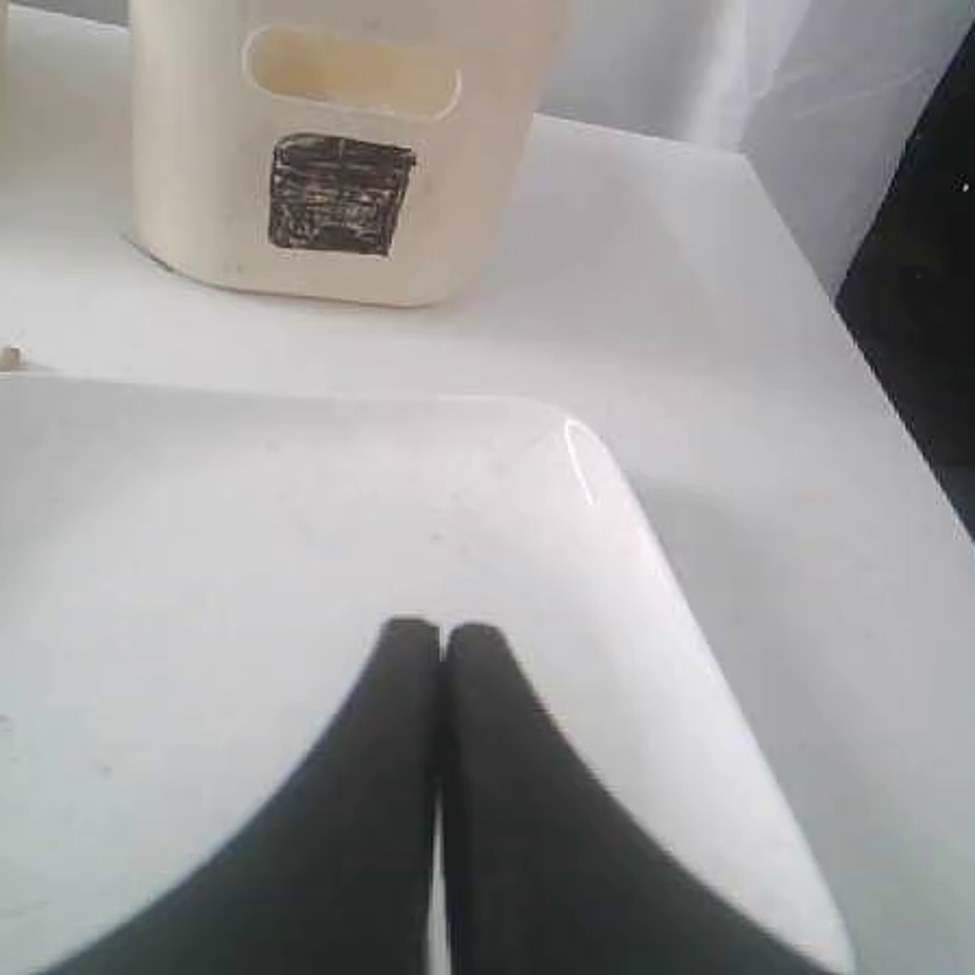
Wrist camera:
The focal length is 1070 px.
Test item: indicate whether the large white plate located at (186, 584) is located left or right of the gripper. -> Left.
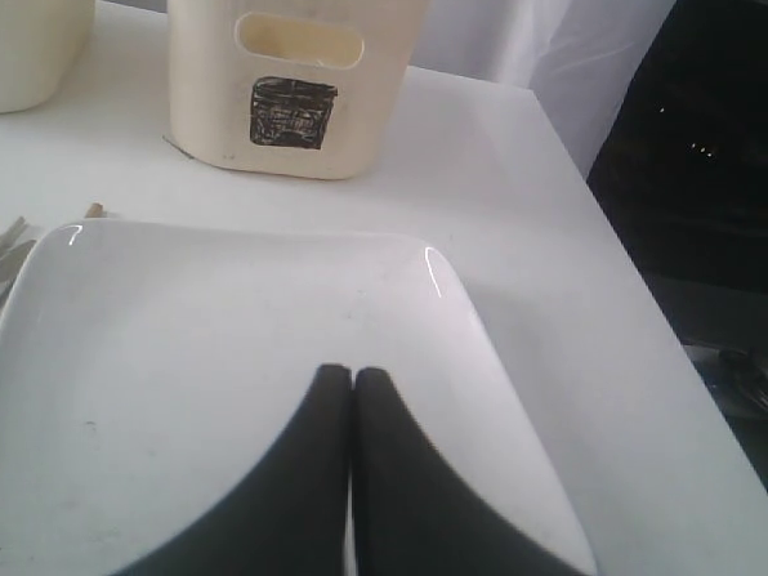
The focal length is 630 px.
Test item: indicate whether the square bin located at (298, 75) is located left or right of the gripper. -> Left.
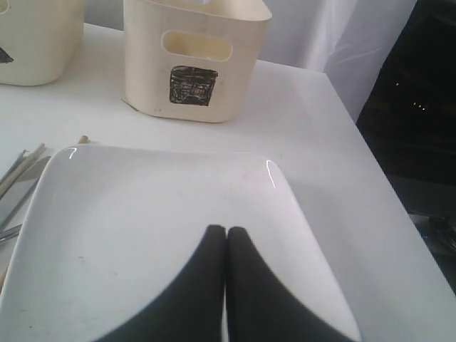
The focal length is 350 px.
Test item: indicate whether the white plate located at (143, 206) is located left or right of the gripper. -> Left.
